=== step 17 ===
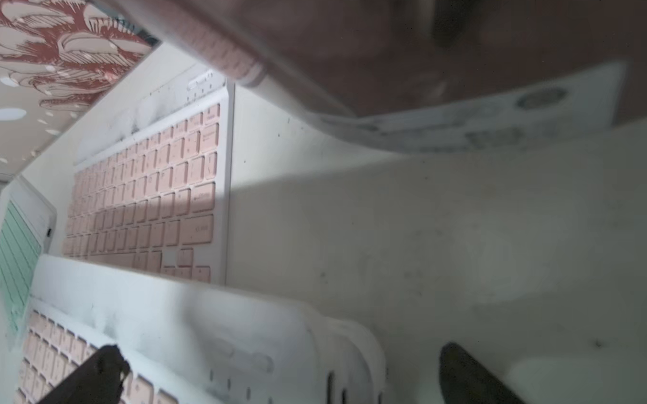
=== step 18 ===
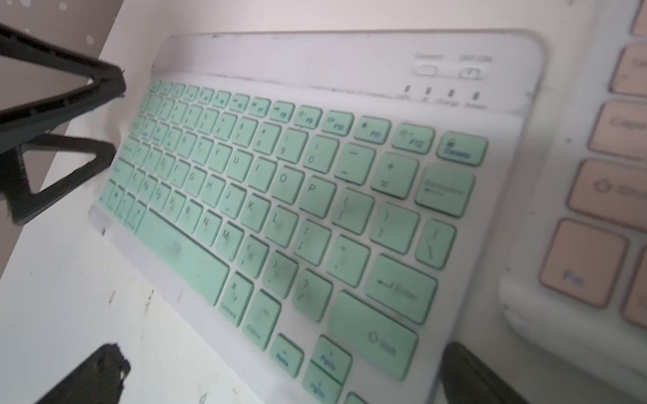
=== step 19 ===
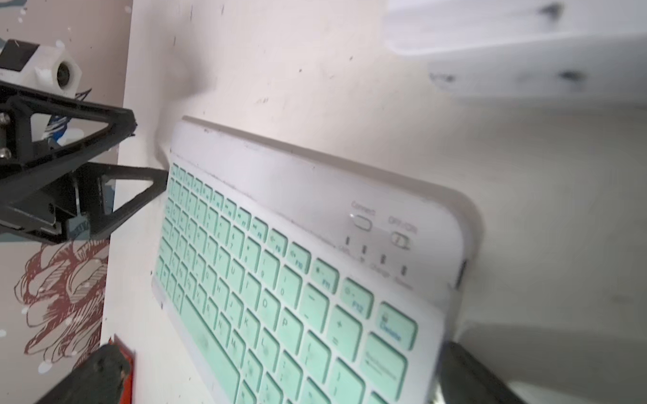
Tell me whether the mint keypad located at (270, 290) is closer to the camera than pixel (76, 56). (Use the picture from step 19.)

yes

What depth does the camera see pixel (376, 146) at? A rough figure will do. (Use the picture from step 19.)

The range from the camera to pixel (376, 146) is 5 inches.

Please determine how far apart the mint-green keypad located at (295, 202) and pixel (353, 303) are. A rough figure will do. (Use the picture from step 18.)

Measured point to point, the mint-green keypad located at (295, 202) and pixel (353, 303) are 2 inches apart.

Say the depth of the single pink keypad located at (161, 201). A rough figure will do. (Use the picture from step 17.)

As far as I can tell, the single pink keypad located at (161, 201) is 8 inches from the camera.

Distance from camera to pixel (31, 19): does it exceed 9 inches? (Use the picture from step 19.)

yes

